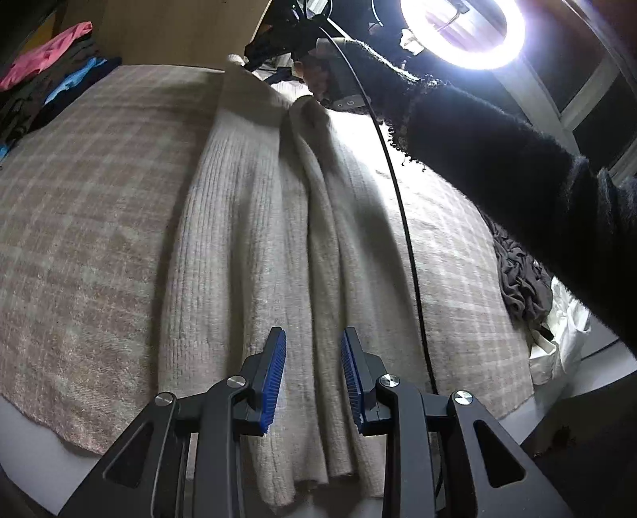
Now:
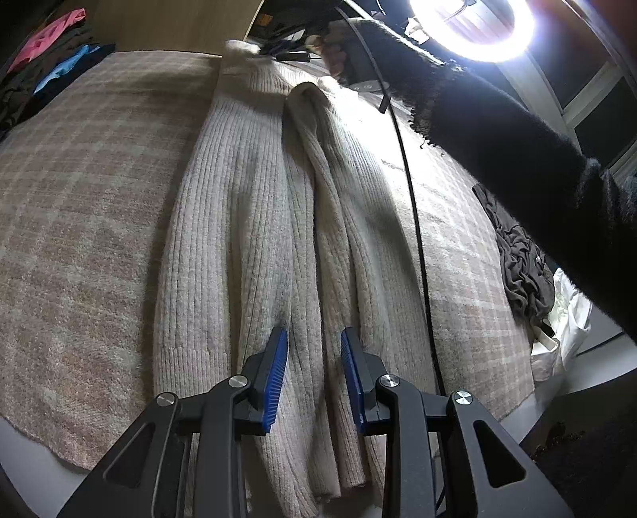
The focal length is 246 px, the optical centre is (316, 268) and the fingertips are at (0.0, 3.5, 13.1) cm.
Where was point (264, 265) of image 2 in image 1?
[262, 268]
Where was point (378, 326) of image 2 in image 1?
[363, 324]
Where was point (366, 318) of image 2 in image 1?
[352, 316]
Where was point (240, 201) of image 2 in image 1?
[240, 211]
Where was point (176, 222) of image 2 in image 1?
[183, 230]
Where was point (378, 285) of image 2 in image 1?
[365, 286]
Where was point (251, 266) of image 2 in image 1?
[250, 269]
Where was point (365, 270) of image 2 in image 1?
[352, 273]
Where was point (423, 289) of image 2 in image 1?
[414, 293]
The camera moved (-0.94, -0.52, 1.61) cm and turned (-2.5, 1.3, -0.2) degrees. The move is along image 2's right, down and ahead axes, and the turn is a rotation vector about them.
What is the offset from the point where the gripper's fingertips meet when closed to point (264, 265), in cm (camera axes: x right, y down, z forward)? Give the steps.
In image 1: (262, 268)
Lens distortion: small
Corrected for the turn = (262, 268) rotated by (2.5, -1.3, 0.2) degrees = (256, 257)
Shift in x = 256 − 264 = -8 px, too small to triangulate
Estimated depth ≈ 12.3 cm
Right of the camera = (x − centre x) × depth ÷ focal length = (264 − 316) × 12.3 ÷ 246 = -2.6 cm
Down from the camera = (y − centre y) × depth ÷ focal length = (265 − 268) × 12.3 ÷ 246 = -0.2 cm
Offset = (right, down, depth) − fingertips = (-2.6, -0.2, 12.3) − (0.0, 3.5, 13.1) = (-2.6, -3.7, -0.8) cm
If I closed now, would that point be between the fingertips? no
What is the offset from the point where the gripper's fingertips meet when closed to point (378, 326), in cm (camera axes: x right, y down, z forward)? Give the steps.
In image 1: (363, 324)
Lens distortion: small
Corrected for the turn = (363, 324) rotated by (2.5, -1.3, 0.2) degrees = (357, 313)
Shift in x = 357 − 378 = -21 px
Pixels from centre = 357 − 316 = 41 px
Depth = (focal length × move right − pixels from centre × move ahead) ÷ shift = (246 × (-0.94) − 41 × 1.61) ÷ (-21) = (-231.24 − 66.01) ÷ (-21) = -297.25 ÷ (-21) = 14.2 cm
Right of the camera ≈ 3.7 cm
Down from the camera ≈ 3.5 cm
Offset = (right, down, depth) − fingertips = (3.7, 3.5, 14.2) − (0.0, 3.5, 13.1) = (3.7, 0.0, 1.1) cm
If I closed now, would that point be between the fingertips? maybe
